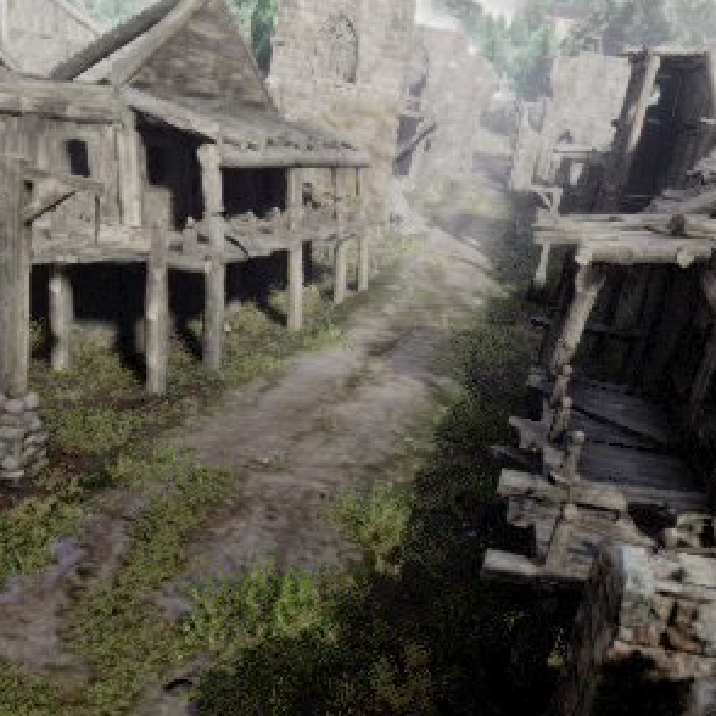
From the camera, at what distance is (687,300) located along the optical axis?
13829 mm

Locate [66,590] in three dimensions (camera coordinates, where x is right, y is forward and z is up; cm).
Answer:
(-339, 1030, -283)

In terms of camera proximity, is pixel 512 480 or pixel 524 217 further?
pixel 524 217

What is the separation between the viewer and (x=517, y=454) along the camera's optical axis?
12.1m

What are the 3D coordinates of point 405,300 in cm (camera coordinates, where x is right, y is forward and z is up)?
(192, 2883, 210)

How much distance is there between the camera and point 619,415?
13.0 meters

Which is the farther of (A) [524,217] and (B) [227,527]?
(A) [524,217]

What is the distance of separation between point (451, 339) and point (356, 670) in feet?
48.0

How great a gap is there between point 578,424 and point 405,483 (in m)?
3.46

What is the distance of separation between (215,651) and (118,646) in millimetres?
1036

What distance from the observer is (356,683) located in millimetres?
9119

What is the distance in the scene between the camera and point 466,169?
200 feet

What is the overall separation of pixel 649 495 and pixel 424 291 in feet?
69.2

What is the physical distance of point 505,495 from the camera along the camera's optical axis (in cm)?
1049

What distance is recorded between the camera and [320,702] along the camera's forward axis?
8849 mm

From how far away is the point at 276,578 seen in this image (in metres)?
10.1

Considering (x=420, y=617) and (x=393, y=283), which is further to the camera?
(x=393, y=283)

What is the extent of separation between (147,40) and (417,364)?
33.3ft

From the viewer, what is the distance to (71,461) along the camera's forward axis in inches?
552

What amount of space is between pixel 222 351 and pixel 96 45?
27.9ft

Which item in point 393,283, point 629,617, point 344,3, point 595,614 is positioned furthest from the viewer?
point 344,3

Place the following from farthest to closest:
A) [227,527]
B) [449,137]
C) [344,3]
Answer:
[449,137] > [344,3] > [227,527]

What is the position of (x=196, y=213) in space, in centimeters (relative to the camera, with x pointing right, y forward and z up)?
(-410, 2224, 388)
